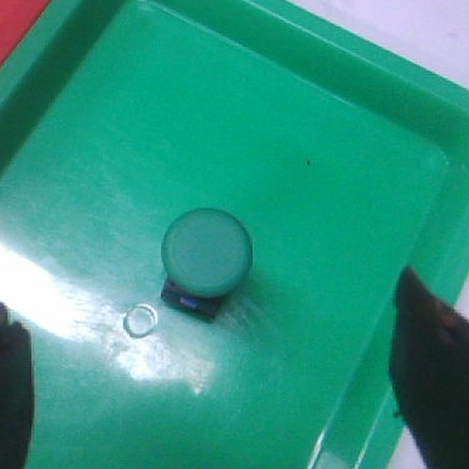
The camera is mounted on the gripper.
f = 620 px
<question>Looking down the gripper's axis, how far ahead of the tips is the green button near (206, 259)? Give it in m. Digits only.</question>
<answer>0.126</answer>
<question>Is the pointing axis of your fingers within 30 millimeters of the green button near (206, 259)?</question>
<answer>nope</answer>
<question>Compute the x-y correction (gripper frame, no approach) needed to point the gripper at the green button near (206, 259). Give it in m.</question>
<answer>right 0.001, down 0.051</answer>
